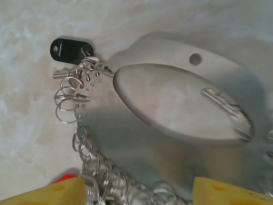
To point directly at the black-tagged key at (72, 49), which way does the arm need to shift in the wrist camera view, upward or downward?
Up.
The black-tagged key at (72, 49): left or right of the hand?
Left.
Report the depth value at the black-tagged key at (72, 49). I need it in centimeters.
19.8 cm.
